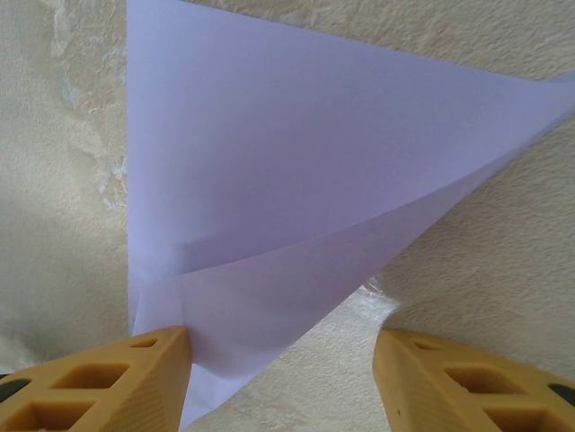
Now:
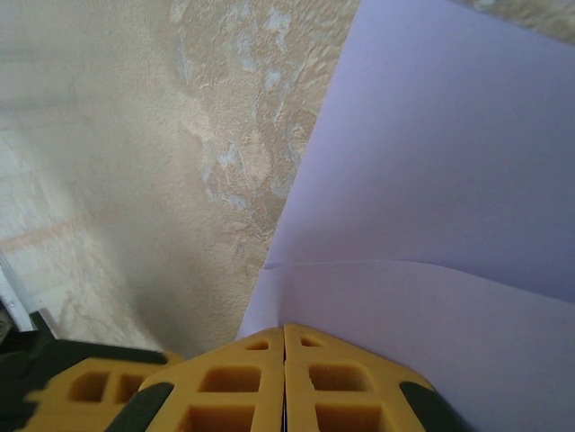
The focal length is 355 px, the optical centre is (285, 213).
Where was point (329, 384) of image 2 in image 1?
on the gripper
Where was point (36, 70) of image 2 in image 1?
out of view
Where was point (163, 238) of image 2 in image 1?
[59, 254]
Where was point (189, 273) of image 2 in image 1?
[92, 281]
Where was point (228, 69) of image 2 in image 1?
[115, 96]
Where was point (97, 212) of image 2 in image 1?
out of view
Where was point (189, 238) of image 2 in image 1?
[89, 247]
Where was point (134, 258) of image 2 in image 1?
[24, 283]
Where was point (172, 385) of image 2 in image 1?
on the gripper
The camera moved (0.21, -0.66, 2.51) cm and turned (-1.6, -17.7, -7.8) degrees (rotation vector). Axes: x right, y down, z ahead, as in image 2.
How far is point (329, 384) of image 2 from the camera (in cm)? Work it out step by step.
In image 1: it moves with the camera, so can't triangulate
Depth ≈ 7.2 cm
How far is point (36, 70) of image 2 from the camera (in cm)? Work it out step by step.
In image 1: out of view, so can't triangulate
Depth ≈ 16.9 cm
